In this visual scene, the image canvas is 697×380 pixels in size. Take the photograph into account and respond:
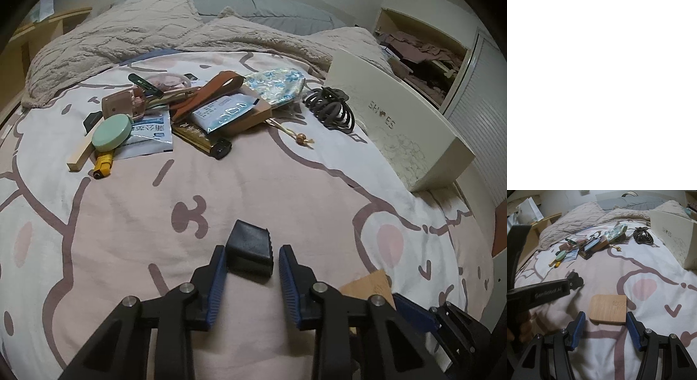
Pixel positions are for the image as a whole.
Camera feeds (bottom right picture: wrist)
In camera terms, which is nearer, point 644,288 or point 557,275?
point 644,288

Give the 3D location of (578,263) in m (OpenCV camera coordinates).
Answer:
(-0.071, -0.065, 0.258)

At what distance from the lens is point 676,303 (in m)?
0.096

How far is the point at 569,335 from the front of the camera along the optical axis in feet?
0.236

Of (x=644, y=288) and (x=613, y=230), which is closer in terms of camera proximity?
(x=644, y=288)

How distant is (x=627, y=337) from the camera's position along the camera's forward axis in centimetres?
9.0

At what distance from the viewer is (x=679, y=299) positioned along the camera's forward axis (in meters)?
0.098

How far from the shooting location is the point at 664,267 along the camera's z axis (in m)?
0.154

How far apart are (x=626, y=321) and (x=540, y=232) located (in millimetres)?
1405

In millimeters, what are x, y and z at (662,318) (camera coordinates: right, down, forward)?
(77, 42, 92)

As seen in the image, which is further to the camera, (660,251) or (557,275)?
(557,275)

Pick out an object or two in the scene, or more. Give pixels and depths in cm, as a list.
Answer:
- wooden board (608, 308): 11.8 cm

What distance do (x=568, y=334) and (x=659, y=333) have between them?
0.332 feet

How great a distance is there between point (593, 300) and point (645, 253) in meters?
0.182

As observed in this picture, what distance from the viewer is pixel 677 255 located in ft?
0.521

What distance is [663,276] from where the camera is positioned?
0.458ft

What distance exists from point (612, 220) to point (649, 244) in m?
0.391

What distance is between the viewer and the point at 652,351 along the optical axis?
0.149 ft
